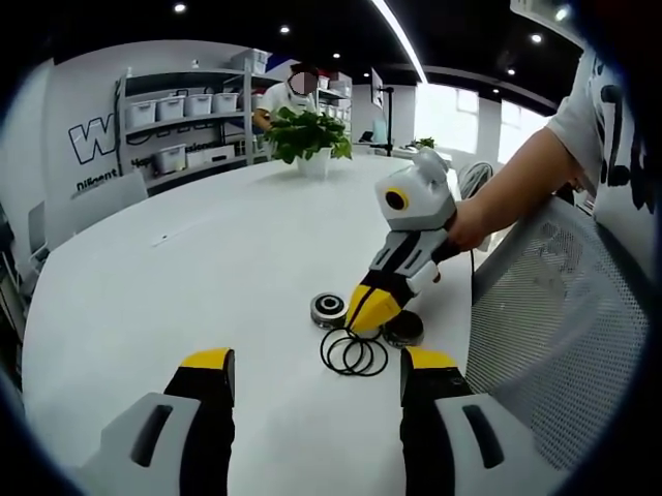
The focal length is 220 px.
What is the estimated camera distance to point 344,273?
1.037ft

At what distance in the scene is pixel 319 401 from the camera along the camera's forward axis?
0.512ft

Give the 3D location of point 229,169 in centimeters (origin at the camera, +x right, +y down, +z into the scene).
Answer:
(-128.0, -107.3, 252.2)

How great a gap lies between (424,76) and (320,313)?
5709 mm

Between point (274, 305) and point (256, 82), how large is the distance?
3.105m

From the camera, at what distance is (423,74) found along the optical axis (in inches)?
133.01

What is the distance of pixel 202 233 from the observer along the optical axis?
431mm

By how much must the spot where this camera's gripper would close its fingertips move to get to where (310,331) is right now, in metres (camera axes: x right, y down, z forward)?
(-0.021, 0.027, 0.110)

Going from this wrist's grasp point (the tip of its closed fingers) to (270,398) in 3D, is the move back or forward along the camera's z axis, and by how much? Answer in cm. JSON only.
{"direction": "forward", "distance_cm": 4.0}

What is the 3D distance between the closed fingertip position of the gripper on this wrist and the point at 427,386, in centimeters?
5.8

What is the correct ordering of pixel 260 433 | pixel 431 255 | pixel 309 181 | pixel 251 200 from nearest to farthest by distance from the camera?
pixel 260 433 < pixel 431 255 < pixel 251 200 < pixel 309 181

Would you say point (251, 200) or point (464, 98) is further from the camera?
point (464, 98)

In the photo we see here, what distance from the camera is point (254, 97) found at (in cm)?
210.9

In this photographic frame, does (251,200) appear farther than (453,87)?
No

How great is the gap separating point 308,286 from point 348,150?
2.172 feet

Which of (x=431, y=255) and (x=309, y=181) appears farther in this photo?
(x=309, y=181)

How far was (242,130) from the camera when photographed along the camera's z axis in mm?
2543

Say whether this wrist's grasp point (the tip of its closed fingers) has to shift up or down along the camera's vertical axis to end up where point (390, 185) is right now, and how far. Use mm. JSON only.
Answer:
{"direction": "up", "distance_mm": 127}

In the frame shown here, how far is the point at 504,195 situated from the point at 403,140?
213.50 inches

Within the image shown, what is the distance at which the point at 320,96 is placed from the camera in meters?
3.561

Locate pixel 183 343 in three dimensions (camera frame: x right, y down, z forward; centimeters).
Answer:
(-16.1, 10.3, 19.3)

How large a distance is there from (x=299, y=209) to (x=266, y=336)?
0.382 meters

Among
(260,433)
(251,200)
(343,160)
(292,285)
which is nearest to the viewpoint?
(260,433)

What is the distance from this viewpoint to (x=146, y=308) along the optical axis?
227 mm

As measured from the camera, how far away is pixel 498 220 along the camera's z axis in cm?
22.5

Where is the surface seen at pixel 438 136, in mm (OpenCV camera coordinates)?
(2641, -2747, 4219)

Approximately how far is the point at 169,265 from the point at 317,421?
0.348m
